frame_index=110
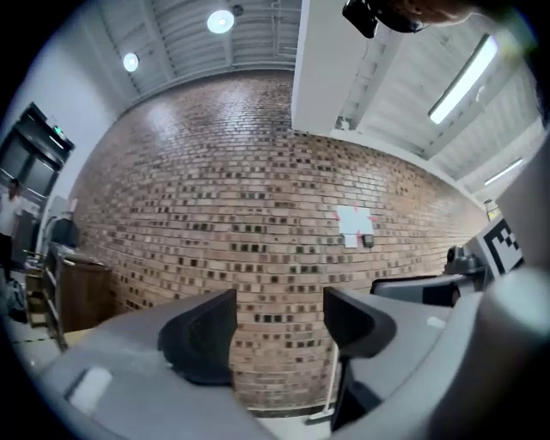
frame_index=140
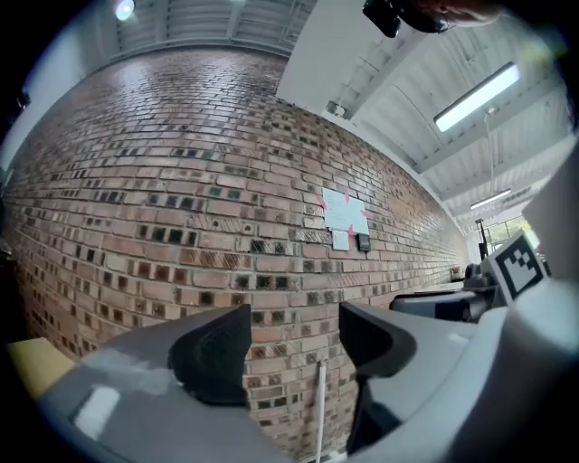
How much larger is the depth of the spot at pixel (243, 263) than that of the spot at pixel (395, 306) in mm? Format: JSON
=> {"answer_mm": 307}
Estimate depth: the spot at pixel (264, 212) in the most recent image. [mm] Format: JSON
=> {"answer_mm": 506}
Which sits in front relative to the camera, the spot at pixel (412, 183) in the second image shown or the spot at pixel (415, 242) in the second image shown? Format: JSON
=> {"answer": "spot at pixel (415, 242) in the second image shown"}
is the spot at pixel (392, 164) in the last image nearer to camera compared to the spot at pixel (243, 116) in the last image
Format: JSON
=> {"answer": false}
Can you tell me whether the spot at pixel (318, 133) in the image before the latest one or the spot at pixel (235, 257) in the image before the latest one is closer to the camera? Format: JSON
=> {"answer": "spot at pixel (235, 257) in the image before the latest one"}
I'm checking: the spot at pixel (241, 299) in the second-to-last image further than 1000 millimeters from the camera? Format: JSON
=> {"answer": false}
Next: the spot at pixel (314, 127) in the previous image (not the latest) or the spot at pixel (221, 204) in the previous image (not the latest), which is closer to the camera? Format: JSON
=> {"answer": "spot at pixel (221, 204) in the previous image (not the latest)"}
